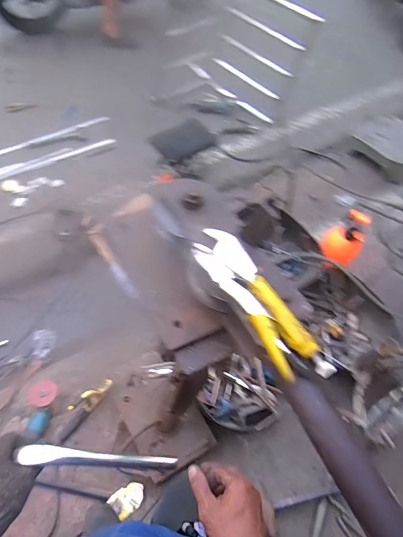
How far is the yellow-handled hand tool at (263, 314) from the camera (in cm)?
48.4
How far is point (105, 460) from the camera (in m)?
0.51
